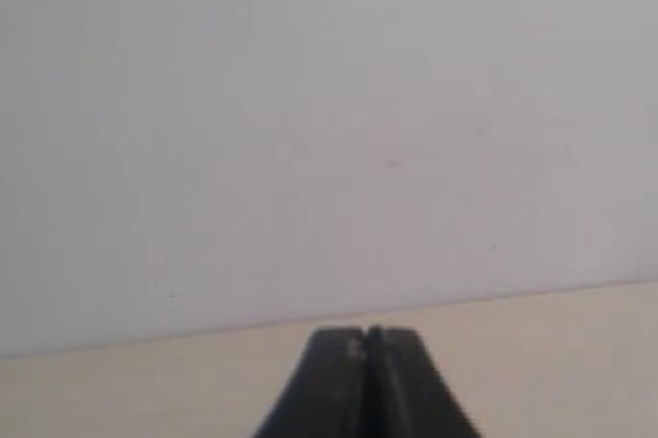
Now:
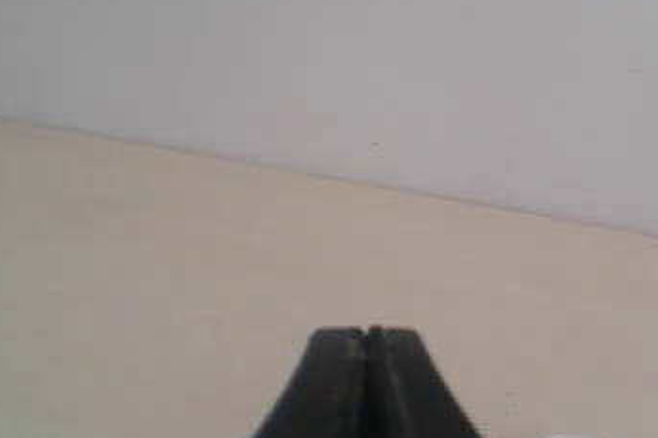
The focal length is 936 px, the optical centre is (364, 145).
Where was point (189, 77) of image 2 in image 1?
out of view
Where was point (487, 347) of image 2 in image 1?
out of view
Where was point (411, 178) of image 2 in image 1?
[218, 318]
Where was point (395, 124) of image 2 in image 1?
[188, 275]
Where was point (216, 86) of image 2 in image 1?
out of view
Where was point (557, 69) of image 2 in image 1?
[321, 184]
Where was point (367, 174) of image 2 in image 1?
[174, 327]
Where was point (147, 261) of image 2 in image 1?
out of view
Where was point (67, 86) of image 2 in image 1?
out of view
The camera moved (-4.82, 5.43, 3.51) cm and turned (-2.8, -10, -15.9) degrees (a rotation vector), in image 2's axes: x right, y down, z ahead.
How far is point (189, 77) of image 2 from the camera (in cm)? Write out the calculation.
Same point in image 1: out of view, so can't triangulate
Estimated depth ≈ 67.5 cm
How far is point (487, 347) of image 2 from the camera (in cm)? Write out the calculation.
Same point in image 1: out of view, so can't triangulate
Estimated depth ≈ 52.8 cm
